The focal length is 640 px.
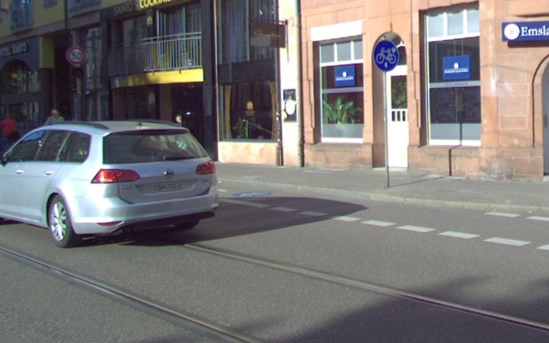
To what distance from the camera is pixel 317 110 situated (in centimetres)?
1645

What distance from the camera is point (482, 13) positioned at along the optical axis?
39.5 feet

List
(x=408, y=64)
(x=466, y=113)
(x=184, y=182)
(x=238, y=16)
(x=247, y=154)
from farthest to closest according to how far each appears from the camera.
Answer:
(x=238, y=16) > (x=466, y=113) > (x=408, y=64) > (x=247, y=154) > (x=184, y=182)

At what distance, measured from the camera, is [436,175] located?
43.2 feet

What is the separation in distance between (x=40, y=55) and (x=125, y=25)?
745 cm

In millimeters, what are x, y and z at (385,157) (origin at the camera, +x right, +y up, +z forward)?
(2606, 304, 14958)

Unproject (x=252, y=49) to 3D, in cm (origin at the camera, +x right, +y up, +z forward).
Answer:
(-58, 338, 1866)

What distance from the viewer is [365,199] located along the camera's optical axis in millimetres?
11444

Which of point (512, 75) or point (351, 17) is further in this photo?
point (351, 17)

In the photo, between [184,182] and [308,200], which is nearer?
[184,182]

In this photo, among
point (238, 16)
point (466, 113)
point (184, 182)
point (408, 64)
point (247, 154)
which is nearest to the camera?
point (184, 182)

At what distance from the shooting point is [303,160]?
1667 cm

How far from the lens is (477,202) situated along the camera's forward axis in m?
9.88

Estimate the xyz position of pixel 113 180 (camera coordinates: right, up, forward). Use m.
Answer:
(-1.56, -0.07, 6.89)

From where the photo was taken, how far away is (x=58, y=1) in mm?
28458

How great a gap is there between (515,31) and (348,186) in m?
4.32

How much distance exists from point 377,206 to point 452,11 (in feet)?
16.4

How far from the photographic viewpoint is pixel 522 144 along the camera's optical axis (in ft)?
38.8

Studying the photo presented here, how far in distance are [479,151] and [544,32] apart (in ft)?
8.47

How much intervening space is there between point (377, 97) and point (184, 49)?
8.26 m

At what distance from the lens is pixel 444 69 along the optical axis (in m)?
13.2

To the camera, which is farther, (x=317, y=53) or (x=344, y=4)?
(x=317, y=53)

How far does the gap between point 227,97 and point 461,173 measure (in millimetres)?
9014
